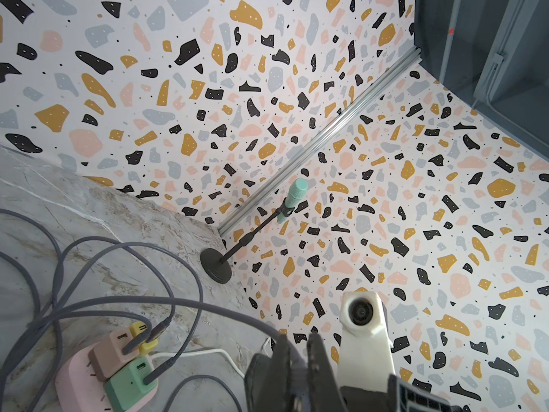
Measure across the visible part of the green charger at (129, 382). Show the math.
Physical span ≈ 4.1 cm
Endpoints: (119, 370), (141, 398)
Span in the image = √((141 - 119)² + (398 - 370)²) = 36 px
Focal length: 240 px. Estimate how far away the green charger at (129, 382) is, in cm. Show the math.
Distance from the camera = focal length · physical span / span in the image = 240 · 4.1 / 36 = 27.3 cm
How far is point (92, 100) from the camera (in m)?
0.458
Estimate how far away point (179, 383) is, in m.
0.401
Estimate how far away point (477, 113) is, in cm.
72.1
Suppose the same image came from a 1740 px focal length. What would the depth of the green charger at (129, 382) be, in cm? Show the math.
Distance from the camera = focal length · physical span / span in the image = 1740 · 4.1 / 36 = 198.2 cm
